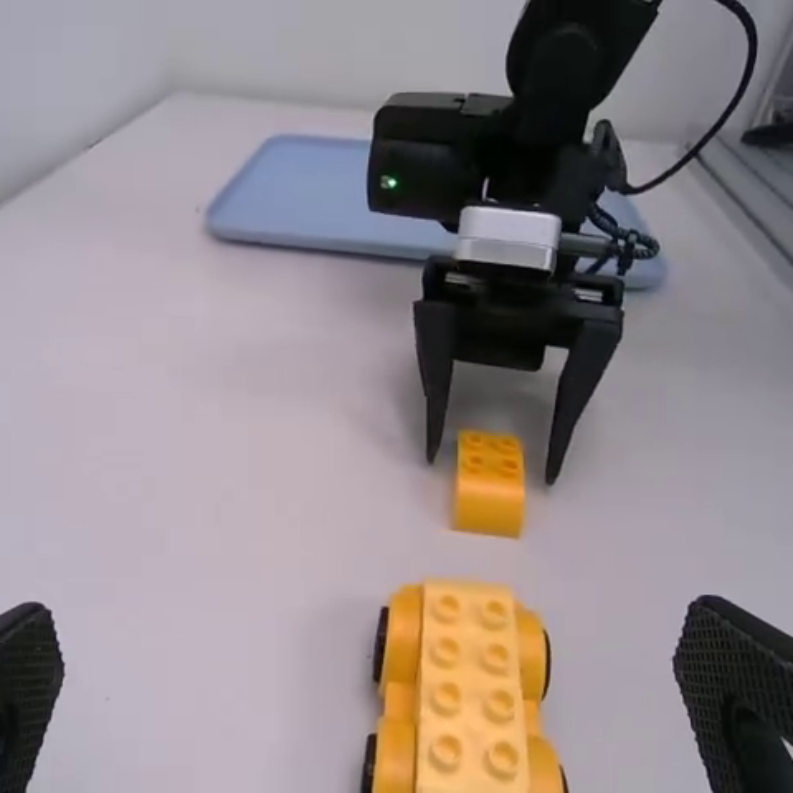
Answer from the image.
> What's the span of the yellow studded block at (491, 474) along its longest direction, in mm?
49 mm, roughly.
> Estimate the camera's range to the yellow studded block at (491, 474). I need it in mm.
The depth is 300 mm.
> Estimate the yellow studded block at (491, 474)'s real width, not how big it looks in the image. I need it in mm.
The yellow studded block at (491, 474): about 31 mm.
